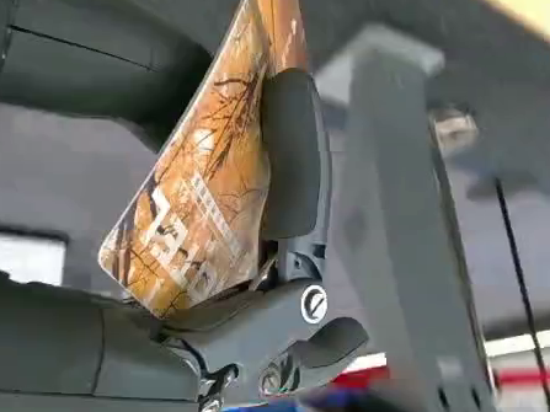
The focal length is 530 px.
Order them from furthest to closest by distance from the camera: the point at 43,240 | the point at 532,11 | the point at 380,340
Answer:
the point at 43,240
the point at 380,340
the point at 532,11

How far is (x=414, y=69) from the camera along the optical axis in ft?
4.85

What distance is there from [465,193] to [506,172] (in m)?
0.22

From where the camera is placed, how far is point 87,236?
2.70 m

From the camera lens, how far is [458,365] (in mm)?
1166

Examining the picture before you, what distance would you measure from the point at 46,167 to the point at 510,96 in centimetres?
169.2

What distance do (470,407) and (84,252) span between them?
7.650ft

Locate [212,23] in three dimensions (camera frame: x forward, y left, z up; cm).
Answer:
(137.7, 16.5, 47.7)

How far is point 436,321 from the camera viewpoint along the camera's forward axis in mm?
1197

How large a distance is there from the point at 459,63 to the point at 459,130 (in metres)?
0.37

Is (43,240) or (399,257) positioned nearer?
(399,257)

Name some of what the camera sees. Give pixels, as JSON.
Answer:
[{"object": "card", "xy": [211, 192]}]

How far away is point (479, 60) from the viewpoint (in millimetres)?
1570

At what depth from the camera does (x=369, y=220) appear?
1.29 m

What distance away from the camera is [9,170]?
6.661 ft

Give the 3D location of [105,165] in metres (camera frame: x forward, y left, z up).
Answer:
(2.029, 0.655, 0.157)

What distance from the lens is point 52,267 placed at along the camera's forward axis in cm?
262.4

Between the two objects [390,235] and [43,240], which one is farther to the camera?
[43,240]
